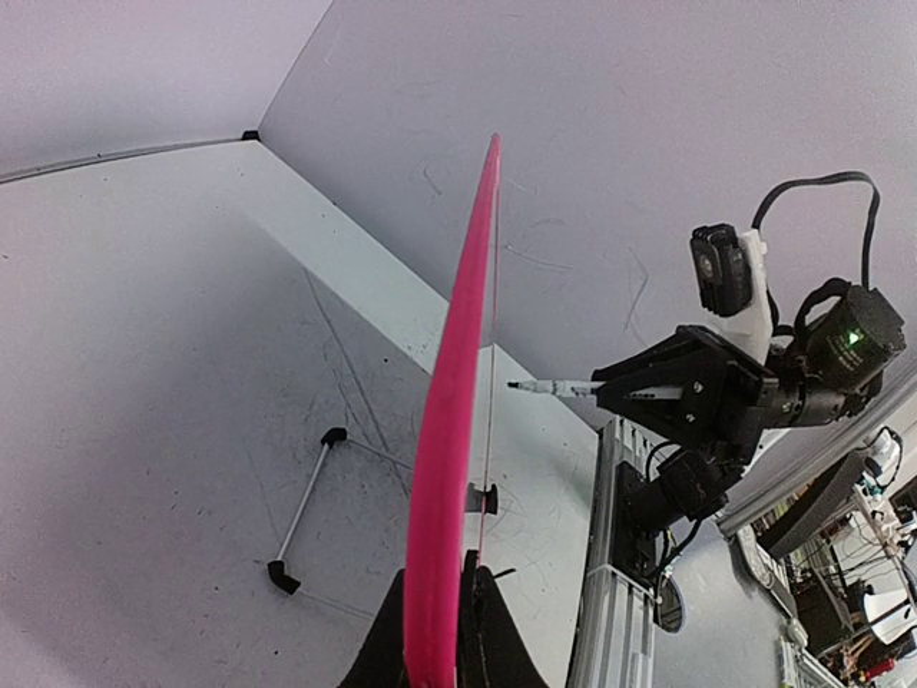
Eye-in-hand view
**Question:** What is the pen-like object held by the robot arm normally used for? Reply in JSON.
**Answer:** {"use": "writing or drawing"}

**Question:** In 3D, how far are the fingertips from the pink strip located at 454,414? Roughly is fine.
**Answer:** 52 millimeters.

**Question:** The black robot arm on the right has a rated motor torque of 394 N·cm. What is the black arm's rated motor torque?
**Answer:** 394 N·cm

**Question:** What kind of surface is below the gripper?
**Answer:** A smooth white tabletop

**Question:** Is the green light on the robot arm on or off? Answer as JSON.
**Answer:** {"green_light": "on"}

